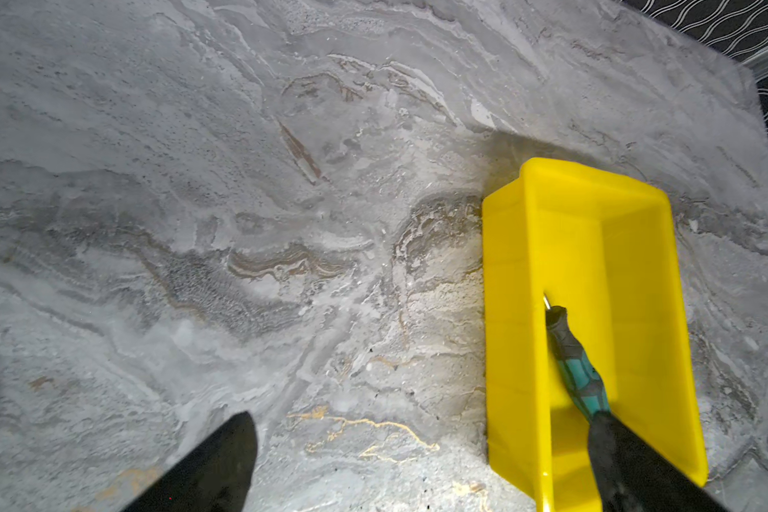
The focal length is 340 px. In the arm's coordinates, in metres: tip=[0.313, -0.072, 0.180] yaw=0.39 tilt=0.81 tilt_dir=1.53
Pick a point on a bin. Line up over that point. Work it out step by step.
Bin: at (516, 296)
Going straight down, the gripper lands at: (325, 373)
Error right in the image ≈ 0.133 m
Error up in the image ≈ 0.051 m
Image right, in the arm's axes = (cos(yaw), sin(yaw)) = (cos(0.39), sin(0.39)) = (0.925, 0.380)
Image up, in the arm's axes = (-sin(yaw), cos(yaw)) = (-0.380, 0.925)
Move = error right · image right + error up · image up = 0.133 · (0.925, 0.380) + 0.051 · (-0.380, 0.925) = (0.104, 0.098) m
Goal = tip + move = (0.313, -0.072) + (0.104, 0.098) = (0.417, 0.026) m
Length of the move = √(0.104² + 0.098²) = 0.143 m
Lined up to begin with (within 0.02 m)? 0.143 ≥ 0.02, so no
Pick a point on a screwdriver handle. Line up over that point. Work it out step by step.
Screwdriver handle: at (577, 370)
Going straight down, the gripper lands at: (325, 373)
Error right in the image ≈ 0.215 m
Error up in the image ≈ -0.005 m
Image right, in the arm's axes = (cos(yaw), sin(yaw)) = (cos(0.39), sin(0.39)) = (0.925, 0.380)
Image up, in the arm's axes = (-sin(yaw), cos(yaw)) = (-0.380, 0.925)
Move = error right · image right + error up · image up = 0.215 · (0.925, 0.380) + (-0.005) · (-0.380, 0.925) = (0.201, 0.077) m
Goal = tip + move = (0.313, -0.072) + (0.201, 0.077) = (0.514, 0.005) m
Length of the move = √(0.201² + 0.077²) = 0.215 m
Lined up to begin with (within 0.02 m)? 0.215 ≥ 0.02, so no
